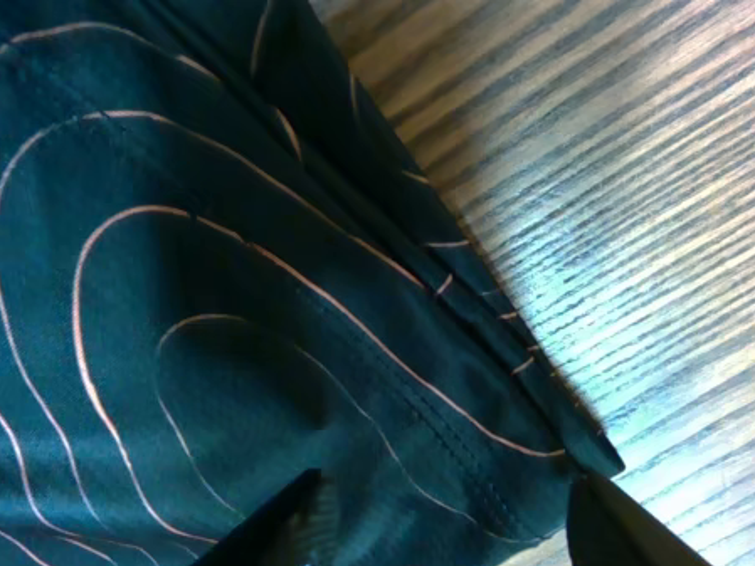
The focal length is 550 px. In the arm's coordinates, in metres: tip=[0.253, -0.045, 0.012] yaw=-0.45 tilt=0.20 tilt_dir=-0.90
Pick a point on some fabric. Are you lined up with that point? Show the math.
Fabric: pixel (217, 321)
Spot straight below the gripper: (435, 431)
Error right in the picture ~ -0.037 m
Error up in the picture ~ 0.028 m
Picture right, in the arm's axes = (cos(yaw), sin(yaw)) = (cos(-0.45), sin(-0.45)) = (0.900, -0.435)
Picture up, in the arm's axes = (-sin(yaw), cos(yaw)) = (0.435, 0.900)
Move = error right * picture right + error up * picture up = -0.037 * (0.900, -0.435) + 0.028 * (0.435, 0.900) = (-0.021, 0.041) m
New position = tip + move = (0.253, -0.045) + (-0.021, 0.041) = (0.232, -0.004) m
Distance to move = sqrt((-0.021)**2 + 0.041**2) = 0.046 m
Lined up (within 0.02 m)? 0.046 >= 0.02, so no
